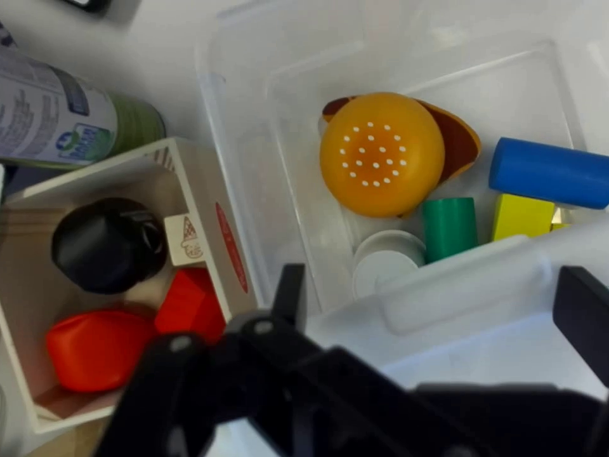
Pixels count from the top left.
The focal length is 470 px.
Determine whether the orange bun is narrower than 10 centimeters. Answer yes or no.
Yes.

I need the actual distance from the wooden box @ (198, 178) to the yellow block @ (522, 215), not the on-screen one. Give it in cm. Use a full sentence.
The distance from the wooden box to the yellow block is 17.9 centimeters.

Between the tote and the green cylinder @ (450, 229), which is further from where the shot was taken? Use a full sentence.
Between the green cylinder @ (450, 229) and the tote, the greater distance from the camera belongs to the green cylinder.

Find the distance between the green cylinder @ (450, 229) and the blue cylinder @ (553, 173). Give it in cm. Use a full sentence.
The Euclidean distance from the green cylinder @ (450, 229) to the blue cylinder @ (553, 173) measures 6.0 centimeters.

